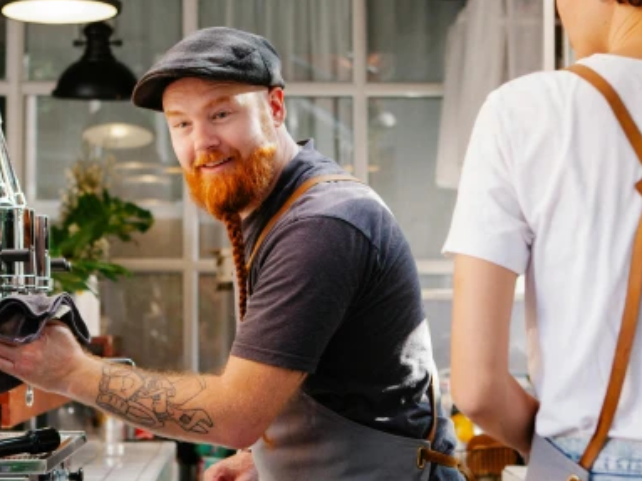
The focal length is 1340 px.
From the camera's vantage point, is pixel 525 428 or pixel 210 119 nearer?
pixel 525 428

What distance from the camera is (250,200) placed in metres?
1.90

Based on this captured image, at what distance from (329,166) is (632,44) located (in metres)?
0.76

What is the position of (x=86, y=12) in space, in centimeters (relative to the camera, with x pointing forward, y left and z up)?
(463, 81, 79)

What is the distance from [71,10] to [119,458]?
5.22 feet

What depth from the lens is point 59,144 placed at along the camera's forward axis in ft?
21.4

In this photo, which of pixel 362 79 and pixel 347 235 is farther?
pixel 362 79

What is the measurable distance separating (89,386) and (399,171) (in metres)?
4.97

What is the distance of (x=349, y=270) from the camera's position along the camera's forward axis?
1.69 metres

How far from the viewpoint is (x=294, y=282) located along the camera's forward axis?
165 cm

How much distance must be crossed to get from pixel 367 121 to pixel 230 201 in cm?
471

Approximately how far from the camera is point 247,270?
1925mm

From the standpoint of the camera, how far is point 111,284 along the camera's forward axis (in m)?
6.49

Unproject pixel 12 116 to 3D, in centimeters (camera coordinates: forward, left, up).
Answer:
(648, 150, 60)

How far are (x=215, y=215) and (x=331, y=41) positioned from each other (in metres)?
4.75

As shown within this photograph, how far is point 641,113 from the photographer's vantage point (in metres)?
1.19

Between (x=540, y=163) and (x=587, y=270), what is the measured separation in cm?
10

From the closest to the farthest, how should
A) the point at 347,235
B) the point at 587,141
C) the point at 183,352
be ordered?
the point at 587,141 < the point at 347,235 < the point at 183,352

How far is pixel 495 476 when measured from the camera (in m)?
4.22

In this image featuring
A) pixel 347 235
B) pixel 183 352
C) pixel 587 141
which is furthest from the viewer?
pixel 183 352

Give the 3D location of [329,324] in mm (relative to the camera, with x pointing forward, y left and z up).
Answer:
(1660, -10, -104)

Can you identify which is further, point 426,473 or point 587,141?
point 426,473

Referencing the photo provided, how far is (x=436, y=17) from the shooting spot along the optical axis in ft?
21.6
